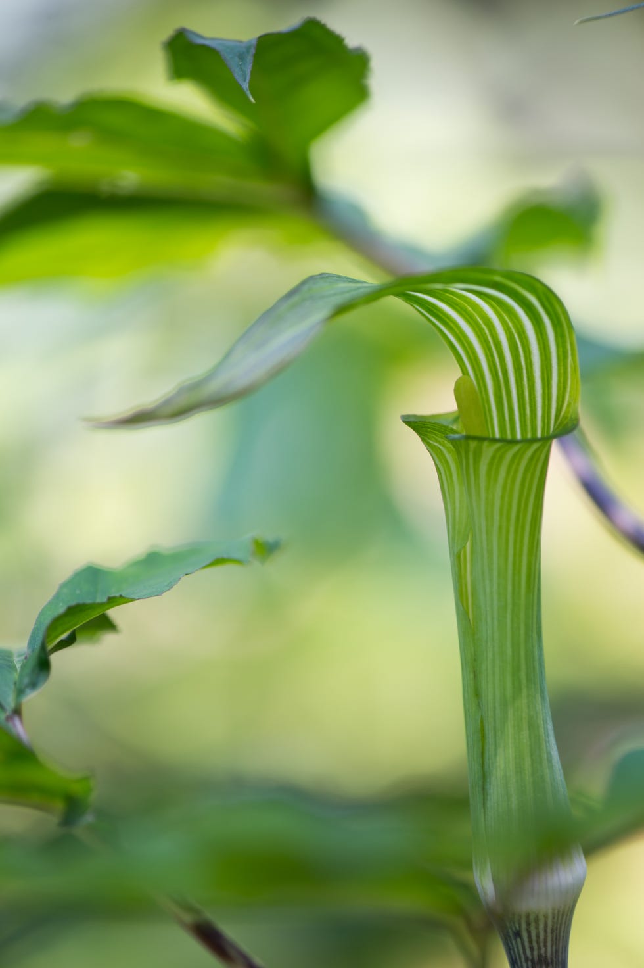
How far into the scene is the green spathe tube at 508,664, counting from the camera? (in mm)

The depth is 177 mm.

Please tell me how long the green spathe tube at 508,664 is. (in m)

Around 0.085 m, longest side.

